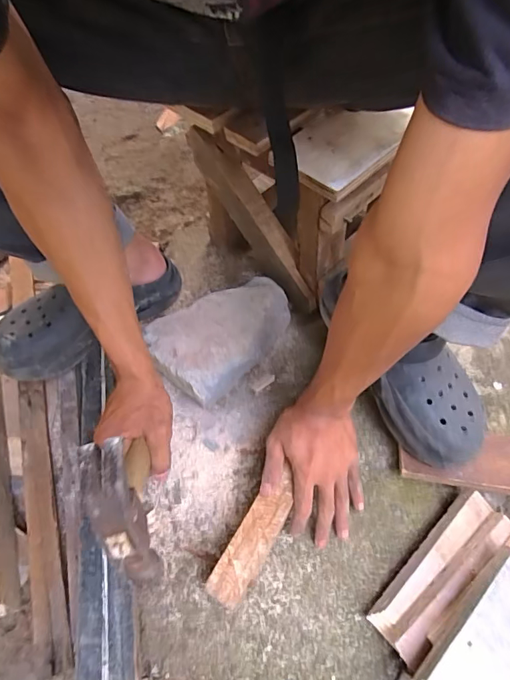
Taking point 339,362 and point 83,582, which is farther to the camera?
point 83,582

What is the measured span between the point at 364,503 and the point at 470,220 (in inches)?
15.36

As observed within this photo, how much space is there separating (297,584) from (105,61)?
22.94 inches

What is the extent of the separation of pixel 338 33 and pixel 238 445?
458 millimetres

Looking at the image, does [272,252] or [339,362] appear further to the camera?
[272,252]

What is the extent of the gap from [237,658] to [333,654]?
102 millimetres

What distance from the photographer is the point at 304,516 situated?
1.566 ft

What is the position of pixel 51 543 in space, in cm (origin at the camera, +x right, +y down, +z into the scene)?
(-23.1, 23.1, 49.4)

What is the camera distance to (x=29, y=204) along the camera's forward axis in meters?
0.372

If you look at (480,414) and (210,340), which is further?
(210,340)

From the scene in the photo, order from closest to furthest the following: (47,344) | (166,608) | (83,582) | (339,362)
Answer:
(339,362) → (83,582) → (166,608) → (47,344)

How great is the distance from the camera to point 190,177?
2.947ft

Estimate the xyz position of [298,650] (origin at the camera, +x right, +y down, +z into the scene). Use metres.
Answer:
(0.046, 0.331, 0.464)

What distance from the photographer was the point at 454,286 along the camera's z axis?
28.2cm

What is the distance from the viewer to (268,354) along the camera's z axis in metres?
0.653

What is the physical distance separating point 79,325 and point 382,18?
46.6 cm

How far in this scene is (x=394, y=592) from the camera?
472mm

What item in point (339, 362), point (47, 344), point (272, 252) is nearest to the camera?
point (339, 362)

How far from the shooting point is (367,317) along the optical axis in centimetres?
32.6

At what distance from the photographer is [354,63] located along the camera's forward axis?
378 mm

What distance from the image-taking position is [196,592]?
0.493 metres

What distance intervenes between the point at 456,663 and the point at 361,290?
0.372m

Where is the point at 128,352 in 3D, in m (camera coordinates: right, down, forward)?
(-0.127, 0.013, 0.441)
